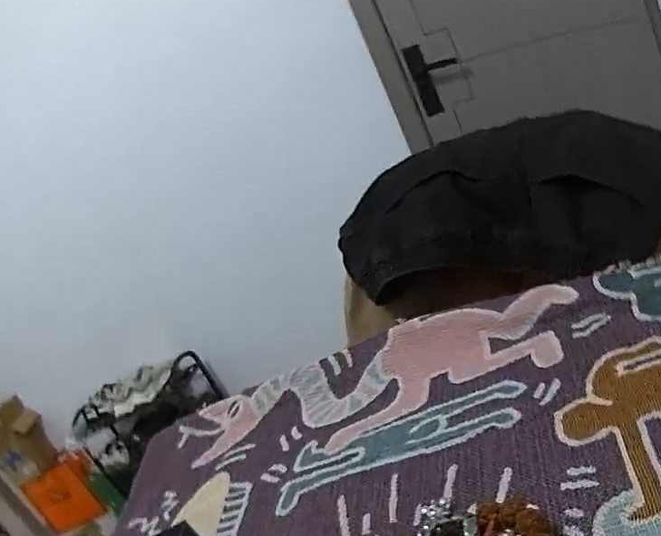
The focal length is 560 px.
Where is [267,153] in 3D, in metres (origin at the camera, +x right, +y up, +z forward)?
(-0.220, 0.387, 1.850)

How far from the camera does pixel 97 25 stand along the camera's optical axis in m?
1.776

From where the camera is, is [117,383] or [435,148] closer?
[435,148]

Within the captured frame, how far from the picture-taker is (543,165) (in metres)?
0.703

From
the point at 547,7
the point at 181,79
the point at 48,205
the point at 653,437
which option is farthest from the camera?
the point at 48,205

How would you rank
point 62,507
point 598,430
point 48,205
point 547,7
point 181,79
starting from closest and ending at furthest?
point 598,430 → point 547,7 → point 181,79 → point 48,205 → point 62,507

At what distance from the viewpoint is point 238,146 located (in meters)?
1.858

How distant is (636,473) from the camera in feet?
0.960

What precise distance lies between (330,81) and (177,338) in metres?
1.095

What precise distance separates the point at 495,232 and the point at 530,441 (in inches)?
16.21

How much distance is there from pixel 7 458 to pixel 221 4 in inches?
85.98

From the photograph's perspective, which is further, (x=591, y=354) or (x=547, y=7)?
(x=547, y=7)

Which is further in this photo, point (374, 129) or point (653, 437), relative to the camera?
point (374, 129)

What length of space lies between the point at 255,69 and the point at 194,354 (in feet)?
3.435

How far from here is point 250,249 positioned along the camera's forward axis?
1968 millimetres

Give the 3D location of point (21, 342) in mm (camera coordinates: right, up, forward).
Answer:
(-1444, -219, 2294)

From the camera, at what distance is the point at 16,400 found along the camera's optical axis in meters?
2.420

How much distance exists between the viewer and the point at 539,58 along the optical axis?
157.8 cm

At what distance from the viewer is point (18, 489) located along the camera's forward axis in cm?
242.8

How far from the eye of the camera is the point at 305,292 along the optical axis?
1.988 metres

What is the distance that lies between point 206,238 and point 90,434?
0.906m

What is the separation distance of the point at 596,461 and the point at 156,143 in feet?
6.113

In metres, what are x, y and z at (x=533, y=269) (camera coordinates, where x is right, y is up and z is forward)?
(0.262, 0.004, 0.700)
